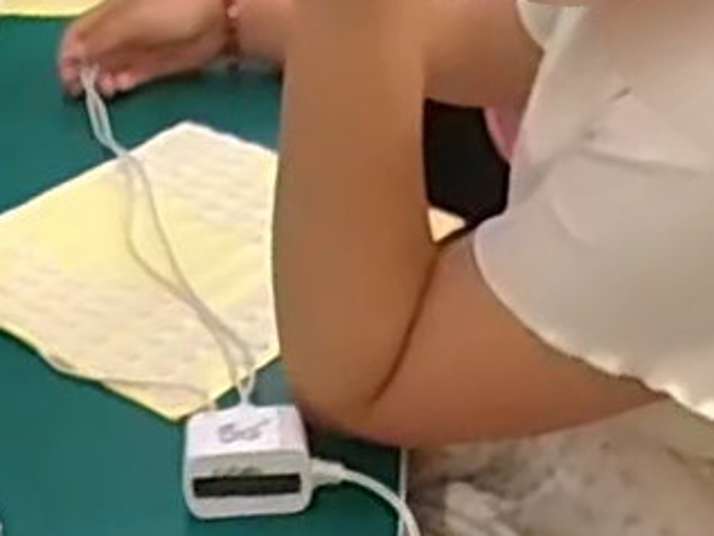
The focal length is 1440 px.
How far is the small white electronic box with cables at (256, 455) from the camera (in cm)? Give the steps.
Edge pixels: (181, 464), (311, 464)
True size ≈ 6.2 cm
Size in pixels = 311 − 181 = 130 px
Depth = focal length × true size ÷ size in pixels = 1440 × 6.2 ÷ 130 = 68.7 cm
